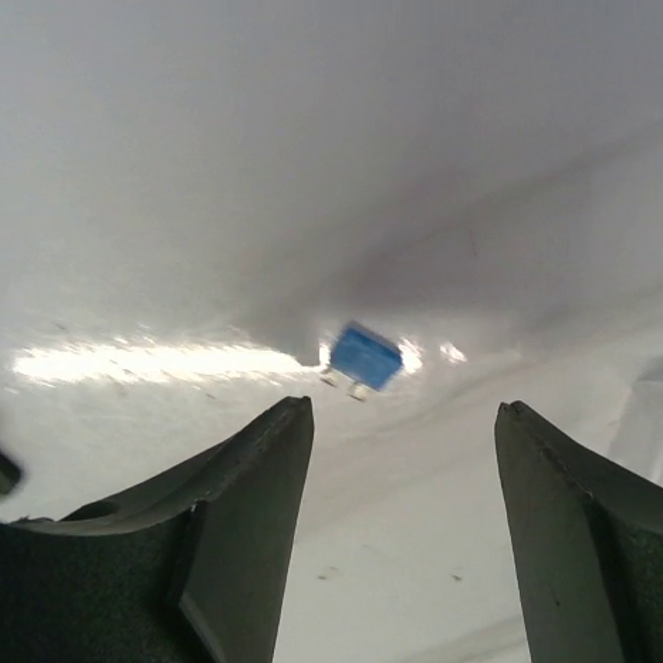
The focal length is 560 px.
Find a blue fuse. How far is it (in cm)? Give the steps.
Location: (368, 358)
Opposite edges: (333, 347), (390, 379)
Size in pixels = √((390 - 333)² + (379 - 347)²) = 65 px
Actual size ≈ 1.9 cm
Depth = focal length × actual size / size in pixels = 560 × 1.9 / 65 = 16.4 cm
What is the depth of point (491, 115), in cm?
13.2
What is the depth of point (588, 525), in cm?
7.7
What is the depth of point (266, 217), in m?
0.140
